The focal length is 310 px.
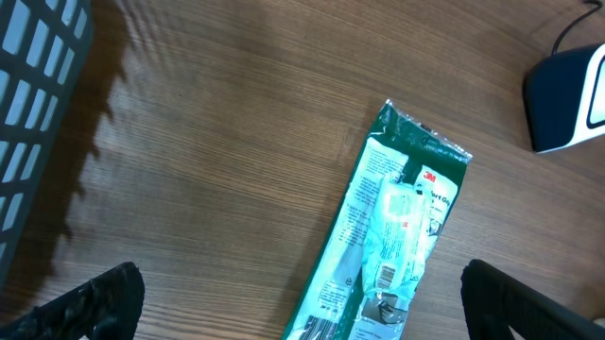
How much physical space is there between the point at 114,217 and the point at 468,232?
0.39 m

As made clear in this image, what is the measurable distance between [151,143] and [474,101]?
0.37 m

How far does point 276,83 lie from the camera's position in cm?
31.2

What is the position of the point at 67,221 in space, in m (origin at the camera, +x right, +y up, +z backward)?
(-0.204, -0.044, -0.263)

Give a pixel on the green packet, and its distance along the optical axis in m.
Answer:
(389,235), 0.302 m

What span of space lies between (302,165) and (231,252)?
112mm

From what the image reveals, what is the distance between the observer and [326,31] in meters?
0.33

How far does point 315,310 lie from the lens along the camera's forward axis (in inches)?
11.95

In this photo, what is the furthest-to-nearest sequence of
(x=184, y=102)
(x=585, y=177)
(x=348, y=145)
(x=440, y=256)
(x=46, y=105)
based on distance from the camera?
(x=585, y=177), (x=440, y=256), (x=348, y=145), (x=184, y=102), (x=46, y=105)

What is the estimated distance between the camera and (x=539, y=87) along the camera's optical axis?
14.59 inches

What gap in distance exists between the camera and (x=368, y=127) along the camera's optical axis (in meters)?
0.34

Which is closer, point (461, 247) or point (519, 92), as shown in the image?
point (461, 247)

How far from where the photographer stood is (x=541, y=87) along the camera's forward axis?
1.207 ft

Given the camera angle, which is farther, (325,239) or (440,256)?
(440,256)

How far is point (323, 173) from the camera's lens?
1.068ft

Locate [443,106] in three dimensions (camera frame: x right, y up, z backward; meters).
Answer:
(0.169, 0.077, -0.367)

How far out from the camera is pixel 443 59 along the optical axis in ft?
1.20

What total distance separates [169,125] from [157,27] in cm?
9.1
